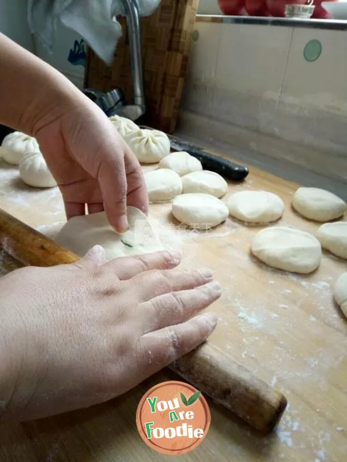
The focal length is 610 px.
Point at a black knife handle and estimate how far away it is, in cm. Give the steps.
Pixel: (209, 160)
Endpoints: (140, 125), (245, 177)
Span in pixels = √((245 - 140)² + (177 - 125)²) = 117 px
Actual span ≈ 14.1 cm
Depth = focal length × actual span / span in pixels = 610 × 14.1 / 117 = 73.5 cm
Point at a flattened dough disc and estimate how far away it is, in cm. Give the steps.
Pixel: (107, 236)
Endpoints: (58, 234), (157, 236)
Span in pixels = √((157 - 58)² + (236 - 234)²) = 99 px
Actual span ≈ 8.8 cm
Depth = focal length × actual span / span in pixels = 610 × 8.8 / 99 = 54.2 cm
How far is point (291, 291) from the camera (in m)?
0.535
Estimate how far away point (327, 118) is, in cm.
71.6
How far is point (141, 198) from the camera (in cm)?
55.9
